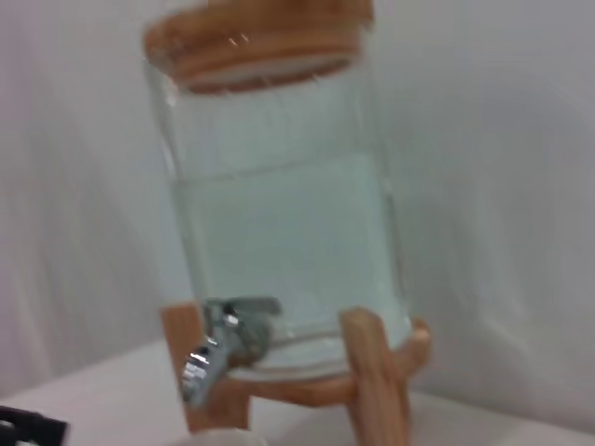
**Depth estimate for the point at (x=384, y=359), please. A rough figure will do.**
31 centimeters

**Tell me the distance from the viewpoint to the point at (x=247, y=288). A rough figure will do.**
34 centimeters

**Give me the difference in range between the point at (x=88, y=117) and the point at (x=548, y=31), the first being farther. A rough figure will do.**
38 centimeters

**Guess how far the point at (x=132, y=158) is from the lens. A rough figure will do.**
75 centimeters

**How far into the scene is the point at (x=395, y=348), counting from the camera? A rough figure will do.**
34 centimeters

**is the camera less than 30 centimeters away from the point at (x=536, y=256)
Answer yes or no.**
no

